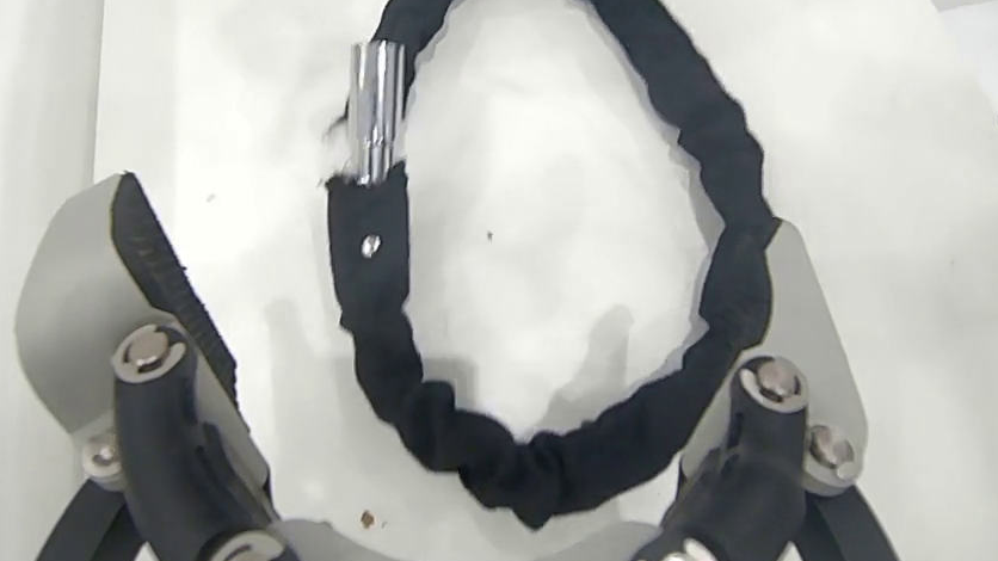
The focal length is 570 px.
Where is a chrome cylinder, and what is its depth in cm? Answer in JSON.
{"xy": [375, 106], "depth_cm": 20.1}
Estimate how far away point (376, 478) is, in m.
0.19
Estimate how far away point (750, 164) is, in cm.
20.1
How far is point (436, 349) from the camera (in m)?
0.21
